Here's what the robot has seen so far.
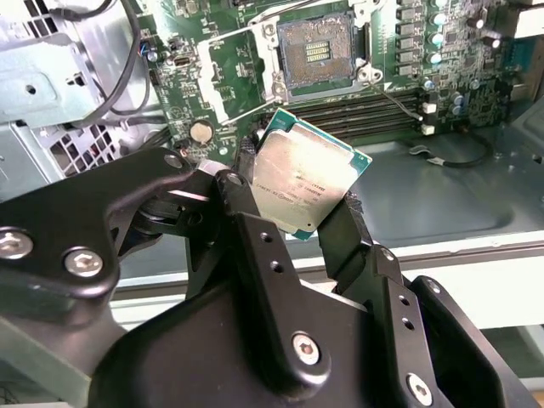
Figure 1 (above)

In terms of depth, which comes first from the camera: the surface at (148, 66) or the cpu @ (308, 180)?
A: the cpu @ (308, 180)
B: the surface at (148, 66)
A
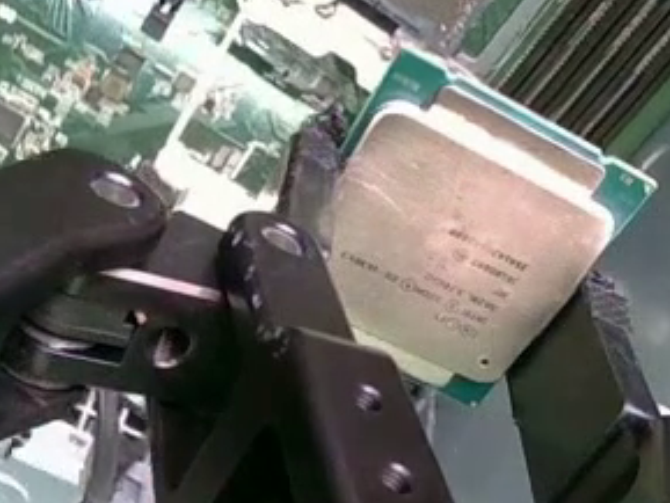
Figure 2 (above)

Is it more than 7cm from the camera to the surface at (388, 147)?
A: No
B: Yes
B
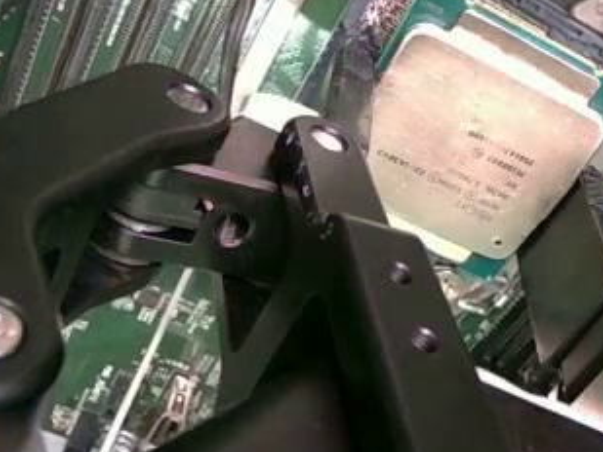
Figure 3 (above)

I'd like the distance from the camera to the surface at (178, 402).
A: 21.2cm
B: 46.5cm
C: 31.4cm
A
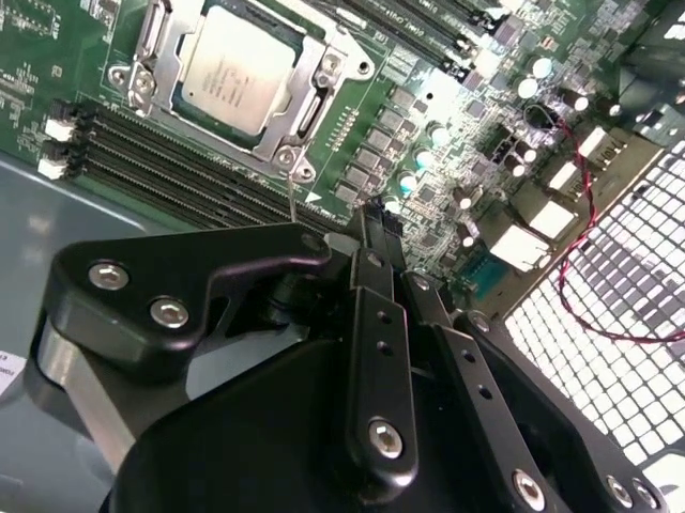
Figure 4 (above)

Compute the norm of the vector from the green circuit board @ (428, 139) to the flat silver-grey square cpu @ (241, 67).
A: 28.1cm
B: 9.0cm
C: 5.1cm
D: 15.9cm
B
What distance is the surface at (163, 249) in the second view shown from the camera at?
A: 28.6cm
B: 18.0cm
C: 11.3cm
C
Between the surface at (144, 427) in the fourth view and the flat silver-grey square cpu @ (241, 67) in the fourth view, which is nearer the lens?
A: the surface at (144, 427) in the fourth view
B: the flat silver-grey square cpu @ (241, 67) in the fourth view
A
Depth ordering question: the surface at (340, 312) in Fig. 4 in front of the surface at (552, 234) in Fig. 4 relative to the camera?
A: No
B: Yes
B
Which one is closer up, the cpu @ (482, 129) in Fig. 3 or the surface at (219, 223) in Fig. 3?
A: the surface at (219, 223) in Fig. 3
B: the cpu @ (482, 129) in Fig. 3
A
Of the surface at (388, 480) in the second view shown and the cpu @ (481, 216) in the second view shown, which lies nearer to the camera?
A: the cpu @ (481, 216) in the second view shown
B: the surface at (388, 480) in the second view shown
B
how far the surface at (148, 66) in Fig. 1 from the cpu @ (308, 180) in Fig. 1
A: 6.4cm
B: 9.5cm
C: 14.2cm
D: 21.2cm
D
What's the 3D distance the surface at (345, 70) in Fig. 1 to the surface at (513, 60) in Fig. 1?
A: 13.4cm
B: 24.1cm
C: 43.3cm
A
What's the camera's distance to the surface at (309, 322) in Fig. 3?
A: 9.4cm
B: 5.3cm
A
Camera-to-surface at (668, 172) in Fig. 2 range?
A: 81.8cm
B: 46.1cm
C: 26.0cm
C
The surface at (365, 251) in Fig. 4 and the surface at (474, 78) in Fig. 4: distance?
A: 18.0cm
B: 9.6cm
B
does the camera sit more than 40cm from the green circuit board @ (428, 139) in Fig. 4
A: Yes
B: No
B
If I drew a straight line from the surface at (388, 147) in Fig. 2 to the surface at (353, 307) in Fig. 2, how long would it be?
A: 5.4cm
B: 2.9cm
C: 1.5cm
B
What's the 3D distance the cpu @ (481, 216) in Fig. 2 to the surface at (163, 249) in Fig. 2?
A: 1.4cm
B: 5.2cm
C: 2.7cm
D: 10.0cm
B
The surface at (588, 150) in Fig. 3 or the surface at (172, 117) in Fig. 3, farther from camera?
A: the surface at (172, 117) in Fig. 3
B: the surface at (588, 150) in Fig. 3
B
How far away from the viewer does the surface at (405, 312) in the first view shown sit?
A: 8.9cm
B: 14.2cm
A
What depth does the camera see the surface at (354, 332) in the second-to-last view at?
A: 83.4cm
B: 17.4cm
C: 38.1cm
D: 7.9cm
D
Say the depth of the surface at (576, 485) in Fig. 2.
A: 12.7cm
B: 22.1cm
A
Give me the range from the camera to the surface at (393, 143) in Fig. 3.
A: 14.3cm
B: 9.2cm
A
